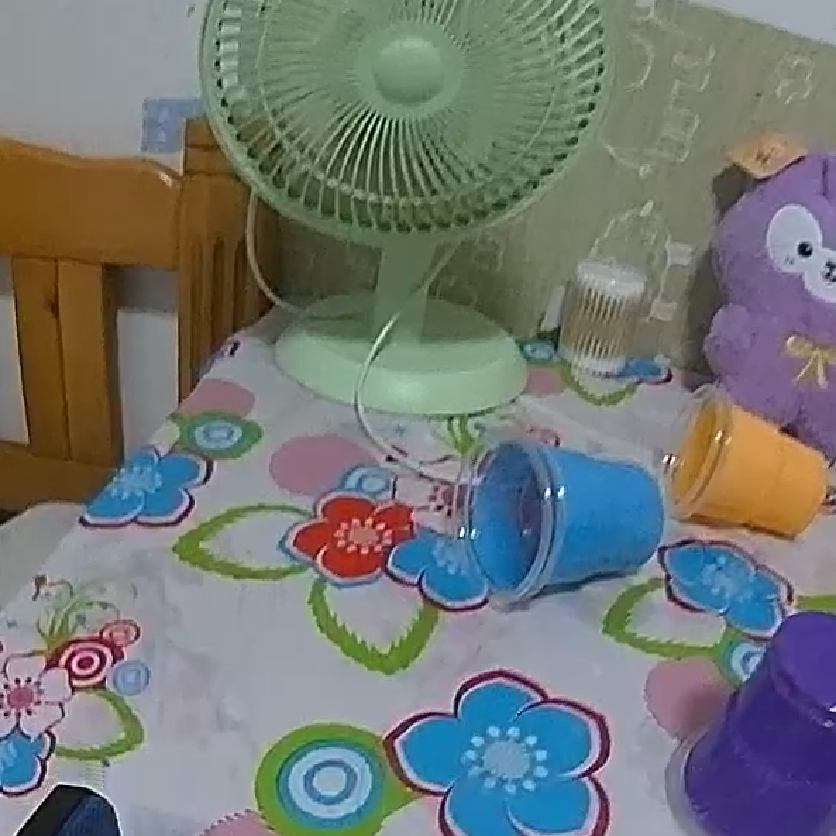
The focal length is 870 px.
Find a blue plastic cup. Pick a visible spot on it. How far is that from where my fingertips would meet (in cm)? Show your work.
Where the fingertips would meet: at (471, 772), depth ≈ 13.1 cm
Blue plastic cup: at (554, 519), depth ≈ 36.3 cm
Forward = object depth - fingertip depth = 36.3 - 13.1 = 23.2 cm
Right of the fingertips ≈ 3.4 cm
Down from the fingertips ≈ -4.6 cm
Total distance = √(forward² + right² + down²) = √(23.2² + 3.4² + (-4.6)²) = 23.9 cm
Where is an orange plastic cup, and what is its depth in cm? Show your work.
Location: (735, 468)
Edges: (718, 523), (777, 427)
Size in pixels = √((777 - 718)² + (523 - 427)²) = 113 px
True size ≈ 6.3 cm
Depth = focal length · true size / size in pixels = 870 · 6.3 / 113 = 48.5 cm
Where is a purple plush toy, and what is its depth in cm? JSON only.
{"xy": [805, 251], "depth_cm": 53.9}
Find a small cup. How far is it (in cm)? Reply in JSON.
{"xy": [774, 780], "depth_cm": 27.2}
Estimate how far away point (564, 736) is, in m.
0.34
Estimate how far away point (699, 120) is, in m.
0.57
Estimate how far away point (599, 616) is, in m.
0.40
